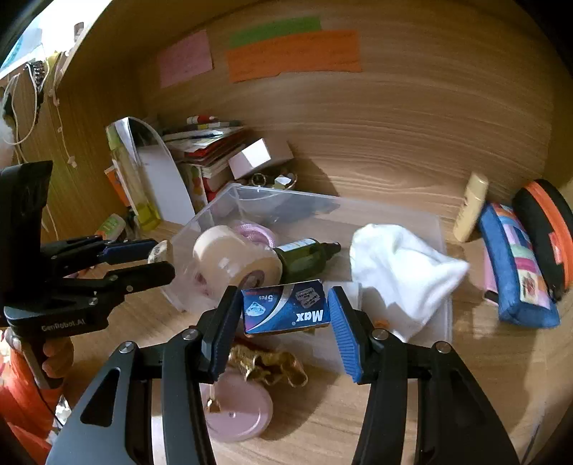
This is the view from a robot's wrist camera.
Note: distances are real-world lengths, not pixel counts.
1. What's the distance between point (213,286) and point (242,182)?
I get 19.0 centimeters.
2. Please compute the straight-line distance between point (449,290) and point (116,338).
Looks like 34.6 centimeters.
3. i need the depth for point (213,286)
It's 16.6 centimeters away.
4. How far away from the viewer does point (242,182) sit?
31.4 centimeters.
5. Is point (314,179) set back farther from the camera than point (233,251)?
Yes.
